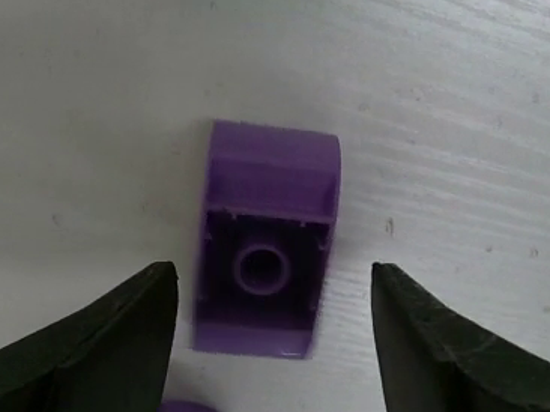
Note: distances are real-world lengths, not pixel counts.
Distance between point [253, 154] and point [208, 118] please
0.7 in.

depth of point [208, 118]
5.9 in.

Check: point [322, 56] nearer than 10 in to camera? (yes/no)
Yes.

How far away does point [493, 8] sit from the point where this was shot?
5.7 in.

i need the depth for point [3, 121]
5.9 in.

What's the camera's distance to point [371, 388]?
7.0 in.

What is the distance between the camera and point [235, 343]?
5.8 in.

